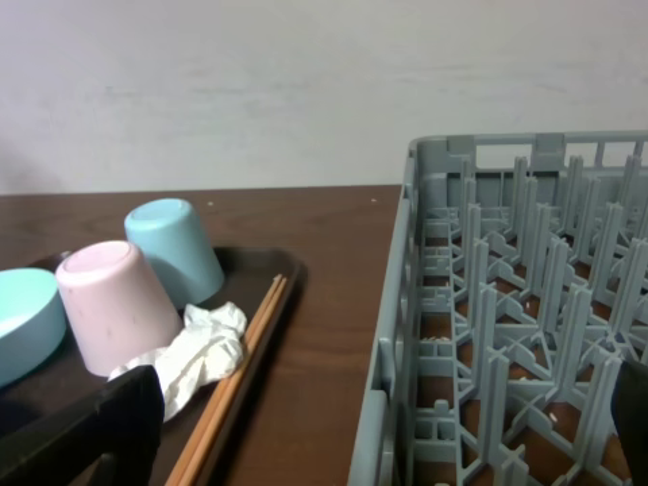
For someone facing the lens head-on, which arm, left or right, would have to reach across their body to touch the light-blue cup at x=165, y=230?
Left.
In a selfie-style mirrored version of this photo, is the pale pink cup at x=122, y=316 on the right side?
Yes.
